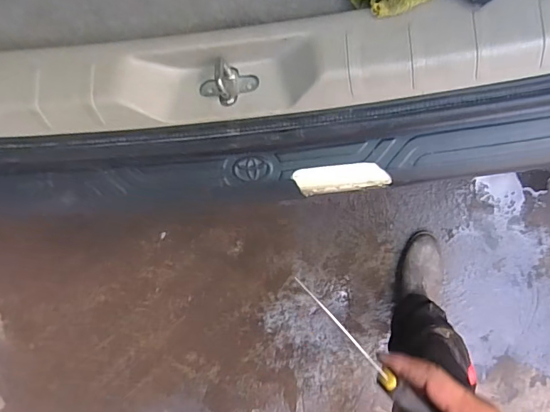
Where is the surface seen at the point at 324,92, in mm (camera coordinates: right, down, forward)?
(46, -102, 395)

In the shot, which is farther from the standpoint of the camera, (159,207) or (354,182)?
(159,207)

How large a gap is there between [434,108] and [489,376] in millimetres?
922

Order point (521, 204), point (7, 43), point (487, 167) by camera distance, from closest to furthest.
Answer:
point (487, 167) < point (7, 43) < point (521, 204)

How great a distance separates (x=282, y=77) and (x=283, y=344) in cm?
88.1

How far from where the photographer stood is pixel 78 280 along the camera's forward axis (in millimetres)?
1292

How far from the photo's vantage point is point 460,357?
2.084 feet

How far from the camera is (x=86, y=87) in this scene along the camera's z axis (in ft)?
1.470

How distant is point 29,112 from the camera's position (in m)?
0.464

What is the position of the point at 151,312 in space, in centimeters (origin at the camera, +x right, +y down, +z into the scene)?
(-31.8, 28.4, 125.0)

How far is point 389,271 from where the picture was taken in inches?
42.83

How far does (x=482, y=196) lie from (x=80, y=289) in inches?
42.58

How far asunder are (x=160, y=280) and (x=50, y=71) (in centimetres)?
85.2

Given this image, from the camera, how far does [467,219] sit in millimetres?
1037

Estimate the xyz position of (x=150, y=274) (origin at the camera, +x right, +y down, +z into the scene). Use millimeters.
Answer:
(-320, 184, 1253)

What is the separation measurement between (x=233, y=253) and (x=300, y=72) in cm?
82.5

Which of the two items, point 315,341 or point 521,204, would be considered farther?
point 315,341

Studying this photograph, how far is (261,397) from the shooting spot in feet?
3.861

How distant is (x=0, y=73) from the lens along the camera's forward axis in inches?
18.67

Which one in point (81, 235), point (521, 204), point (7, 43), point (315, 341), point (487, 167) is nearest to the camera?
point (487, 167)

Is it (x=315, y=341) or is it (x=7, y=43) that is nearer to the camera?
(x=7, y=43)

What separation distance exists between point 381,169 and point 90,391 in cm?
116.1

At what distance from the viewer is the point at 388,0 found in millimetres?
377
